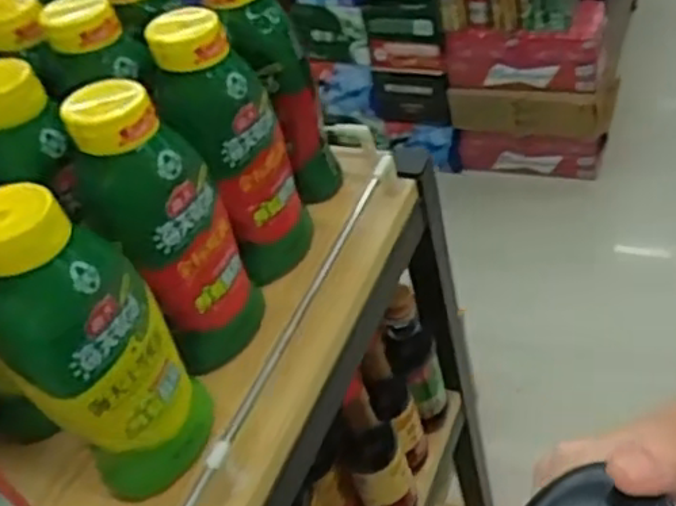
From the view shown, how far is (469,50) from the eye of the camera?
1.820 meters

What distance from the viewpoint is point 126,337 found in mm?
554

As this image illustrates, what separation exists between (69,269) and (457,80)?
4.957ft

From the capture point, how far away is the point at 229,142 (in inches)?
25.69

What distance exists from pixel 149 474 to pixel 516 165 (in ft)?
5.114

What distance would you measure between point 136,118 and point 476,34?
1.373 metres

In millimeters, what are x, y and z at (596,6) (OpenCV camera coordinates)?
(631, -609, 1835)

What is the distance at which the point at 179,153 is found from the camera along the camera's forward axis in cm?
59.1

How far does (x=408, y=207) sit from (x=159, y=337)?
1.002 feet

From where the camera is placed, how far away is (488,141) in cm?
192.0

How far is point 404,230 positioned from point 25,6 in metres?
0.369

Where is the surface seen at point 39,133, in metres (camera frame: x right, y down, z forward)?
(-0.202, -0.085, 0.621)

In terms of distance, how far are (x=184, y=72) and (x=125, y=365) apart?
8.57 inches

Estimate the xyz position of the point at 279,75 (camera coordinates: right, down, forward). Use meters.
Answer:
(-0.045, -0.154, 0.707)

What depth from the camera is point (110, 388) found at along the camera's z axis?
0.552 meters

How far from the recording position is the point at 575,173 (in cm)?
196.2

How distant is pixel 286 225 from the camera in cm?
71.8

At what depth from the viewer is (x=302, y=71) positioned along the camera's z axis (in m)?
0.713
